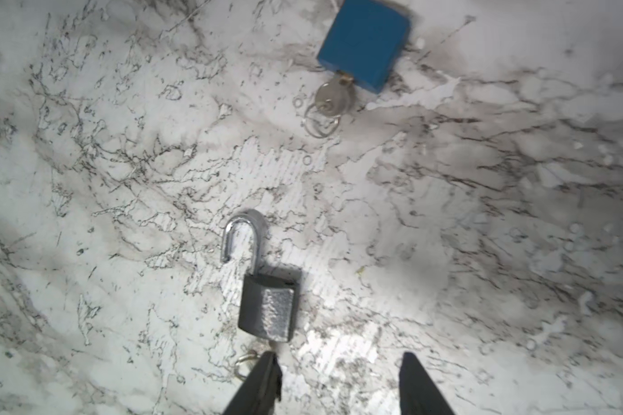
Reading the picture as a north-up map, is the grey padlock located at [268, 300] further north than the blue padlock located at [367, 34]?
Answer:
No
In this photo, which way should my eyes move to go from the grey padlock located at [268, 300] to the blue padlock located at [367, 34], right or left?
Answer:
Right
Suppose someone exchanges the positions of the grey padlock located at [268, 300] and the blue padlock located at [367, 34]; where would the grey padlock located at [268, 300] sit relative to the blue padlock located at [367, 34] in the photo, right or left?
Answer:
Right
